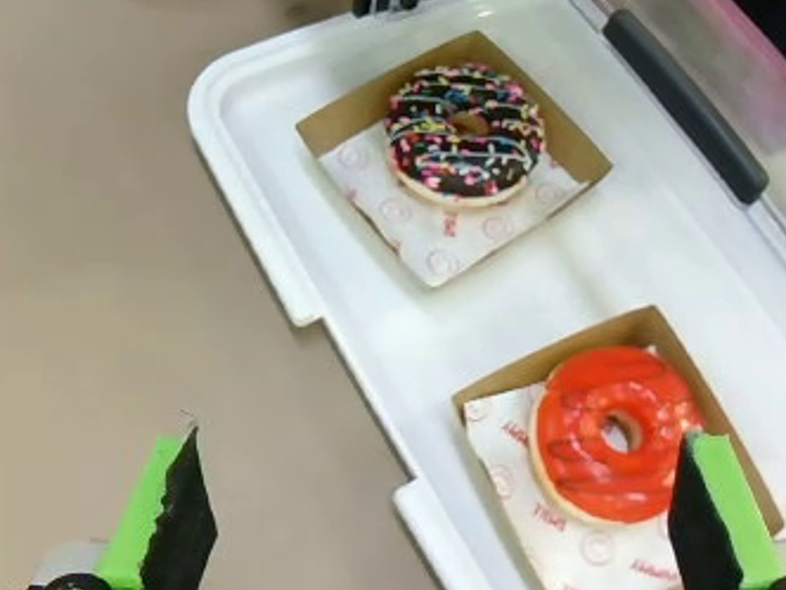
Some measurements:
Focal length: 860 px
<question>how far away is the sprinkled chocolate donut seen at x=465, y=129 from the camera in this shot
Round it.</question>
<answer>49 centimetres</answer>
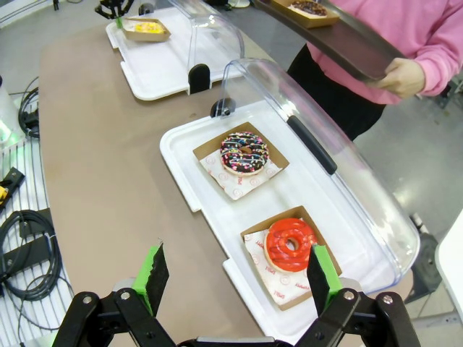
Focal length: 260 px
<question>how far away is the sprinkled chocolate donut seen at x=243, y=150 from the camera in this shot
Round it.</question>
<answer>49 centimetres</answer>
